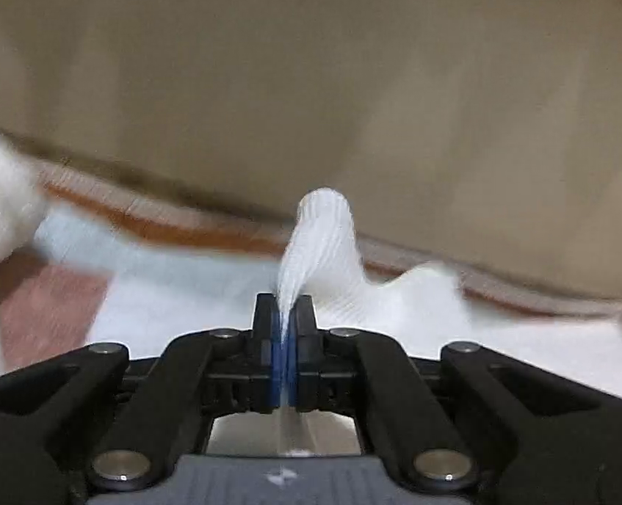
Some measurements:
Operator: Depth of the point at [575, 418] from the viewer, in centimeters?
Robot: 7.0
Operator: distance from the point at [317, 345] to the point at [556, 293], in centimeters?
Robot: 24.9
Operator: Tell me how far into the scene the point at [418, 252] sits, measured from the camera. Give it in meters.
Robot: 0.308
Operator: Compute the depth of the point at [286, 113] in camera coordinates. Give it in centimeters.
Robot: 26.6
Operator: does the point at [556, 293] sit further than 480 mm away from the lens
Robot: No
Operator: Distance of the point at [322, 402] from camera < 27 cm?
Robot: Yes
